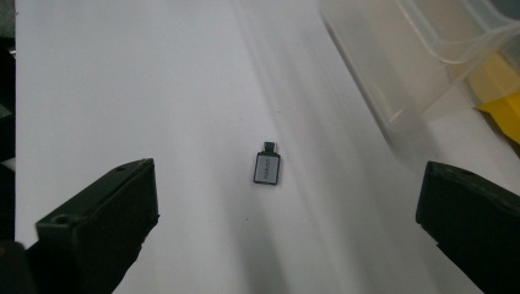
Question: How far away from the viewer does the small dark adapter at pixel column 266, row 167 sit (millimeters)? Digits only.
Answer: 162

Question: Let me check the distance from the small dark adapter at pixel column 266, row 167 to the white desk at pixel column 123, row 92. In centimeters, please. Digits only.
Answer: 12

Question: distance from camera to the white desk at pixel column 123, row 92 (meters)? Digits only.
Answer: 0.19

